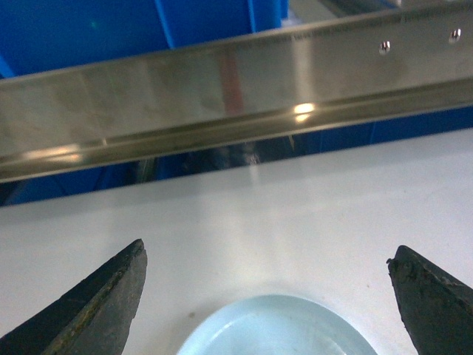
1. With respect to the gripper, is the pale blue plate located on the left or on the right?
Right.
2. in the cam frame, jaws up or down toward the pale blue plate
Head down to aim at the pale blue plate.
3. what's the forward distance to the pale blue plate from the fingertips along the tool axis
8.3 cm more.
